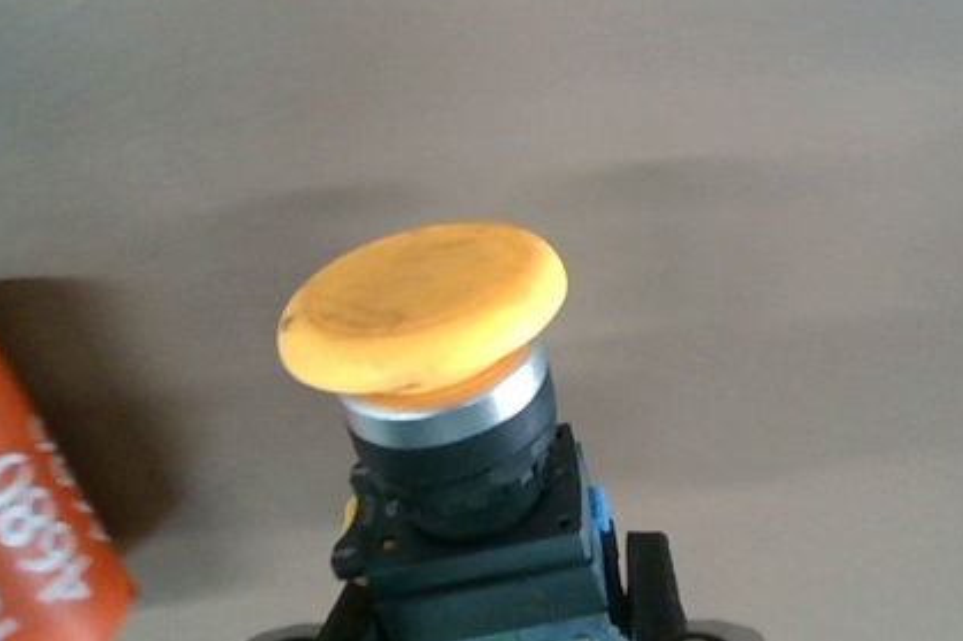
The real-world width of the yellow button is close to 4 cm.
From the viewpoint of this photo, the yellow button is 11 cm away.
